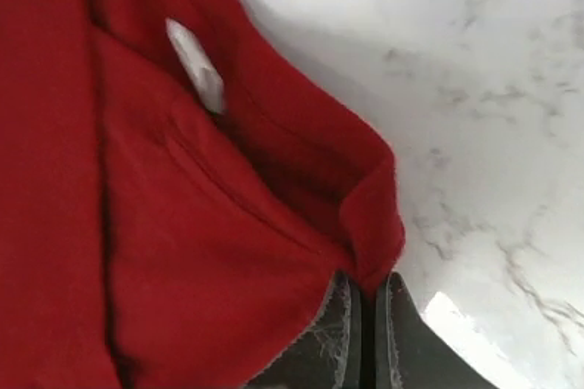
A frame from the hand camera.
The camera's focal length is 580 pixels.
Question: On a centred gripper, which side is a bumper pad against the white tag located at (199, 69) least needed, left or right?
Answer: Right

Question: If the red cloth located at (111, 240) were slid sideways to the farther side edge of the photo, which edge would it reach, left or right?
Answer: Right

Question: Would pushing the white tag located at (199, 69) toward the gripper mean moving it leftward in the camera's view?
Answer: No

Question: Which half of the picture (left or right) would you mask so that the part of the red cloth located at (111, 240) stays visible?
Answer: Right

